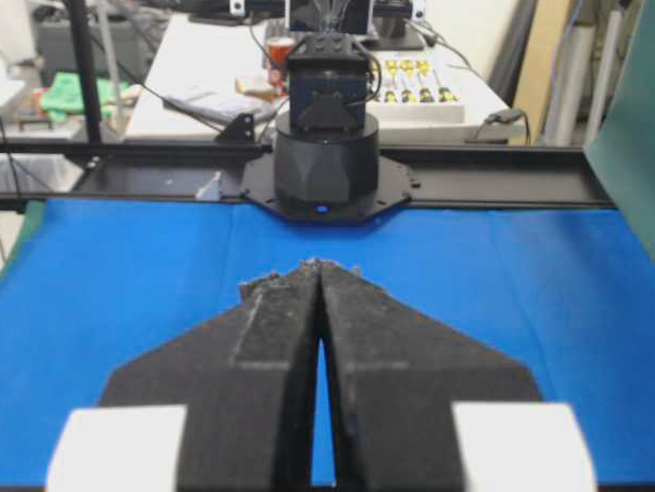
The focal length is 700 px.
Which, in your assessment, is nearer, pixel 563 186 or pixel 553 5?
pixel 563 186

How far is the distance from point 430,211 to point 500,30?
80.09 inches

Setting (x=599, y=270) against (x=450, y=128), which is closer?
(x=599, y=270)

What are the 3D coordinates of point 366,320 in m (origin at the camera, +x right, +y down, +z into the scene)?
(0.006, 0.011, 0.103)

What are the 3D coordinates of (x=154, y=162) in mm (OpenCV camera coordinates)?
(-208, -101, 836)

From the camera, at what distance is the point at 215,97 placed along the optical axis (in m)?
1.033

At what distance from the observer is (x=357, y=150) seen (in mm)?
714

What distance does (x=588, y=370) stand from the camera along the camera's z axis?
0.534m

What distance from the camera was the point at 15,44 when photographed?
2215mm

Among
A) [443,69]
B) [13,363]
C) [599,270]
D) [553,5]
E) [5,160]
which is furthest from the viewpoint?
[553,5]

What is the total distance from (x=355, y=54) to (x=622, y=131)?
33.5 centimetres

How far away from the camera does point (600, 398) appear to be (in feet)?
1.664

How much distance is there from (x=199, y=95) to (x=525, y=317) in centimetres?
64.0

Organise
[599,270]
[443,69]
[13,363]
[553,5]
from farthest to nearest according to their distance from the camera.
[553,5] → [443,69] → [599,270] → [13,363]

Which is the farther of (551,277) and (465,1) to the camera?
(465,1)

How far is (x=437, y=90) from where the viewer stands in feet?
3.780

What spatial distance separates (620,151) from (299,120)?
1.211 feet

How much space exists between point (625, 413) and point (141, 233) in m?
0.457

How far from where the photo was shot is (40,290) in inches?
23.23

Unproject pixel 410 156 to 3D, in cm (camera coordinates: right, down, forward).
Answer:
(10.2, -11.0, 86.3)

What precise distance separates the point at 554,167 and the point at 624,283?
0.852 feet

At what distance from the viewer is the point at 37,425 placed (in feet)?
1.496

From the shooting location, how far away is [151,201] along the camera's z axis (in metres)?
0.745
